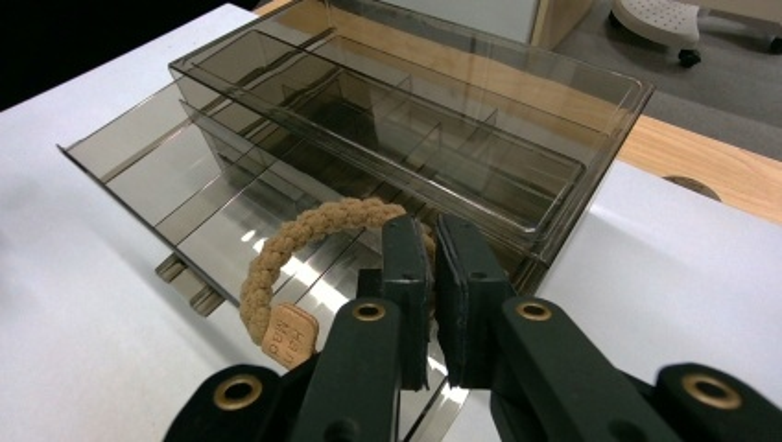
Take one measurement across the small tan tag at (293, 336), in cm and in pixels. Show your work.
True size ≈ 1.1 cm
Opposite edges: (267, 329), (313, 342)
Size in pixels = √((313 − 267)² + (342 − 329)²) = 48 px
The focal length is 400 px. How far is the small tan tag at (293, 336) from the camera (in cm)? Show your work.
Depth = focal length × true size / size in pixels = 400 × 1.1 / 48 = 9.2 cm
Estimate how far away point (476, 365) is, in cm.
7.8
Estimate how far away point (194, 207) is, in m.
0.287
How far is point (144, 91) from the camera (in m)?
0.410
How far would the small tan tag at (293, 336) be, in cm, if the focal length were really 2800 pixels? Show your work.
Depth = focal length × true size / size in pixels = 2800 × 1.1 / 48 = 64.2 cm
